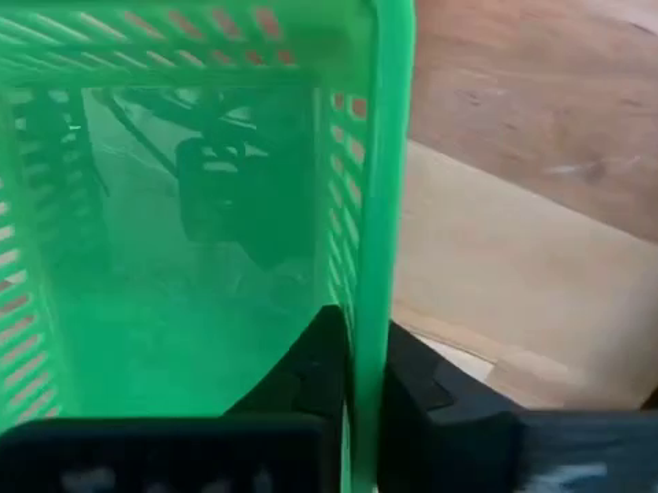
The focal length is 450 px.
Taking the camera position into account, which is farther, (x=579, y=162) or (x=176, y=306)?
(x=176, y=306)

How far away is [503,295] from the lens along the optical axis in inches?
5.23

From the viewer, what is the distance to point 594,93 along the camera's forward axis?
112mm

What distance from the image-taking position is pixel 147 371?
163 mm

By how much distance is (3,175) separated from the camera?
5.43 inches

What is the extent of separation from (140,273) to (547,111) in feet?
0.43

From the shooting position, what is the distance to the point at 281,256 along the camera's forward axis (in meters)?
0.14

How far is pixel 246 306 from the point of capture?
0.487 ft

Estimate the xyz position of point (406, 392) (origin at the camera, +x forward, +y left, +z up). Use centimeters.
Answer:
(6.7, -1.2, -2.2)

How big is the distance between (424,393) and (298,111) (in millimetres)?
87

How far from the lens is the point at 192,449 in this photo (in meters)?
0.03

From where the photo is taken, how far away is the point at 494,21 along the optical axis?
0.350 ft

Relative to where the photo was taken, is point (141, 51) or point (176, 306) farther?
point (176, 306)

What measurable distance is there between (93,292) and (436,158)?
12.3 cm

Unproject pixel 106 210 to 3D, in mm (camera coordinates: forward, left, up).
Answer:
(142, 73, 12)

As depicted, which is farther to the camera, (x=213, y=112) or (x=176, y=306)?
(x=176, y=306)

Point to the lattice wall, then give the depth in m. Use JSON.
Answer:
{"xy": [372, 247], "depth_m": 0.069}

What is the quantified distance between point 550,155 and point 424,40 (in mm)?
44
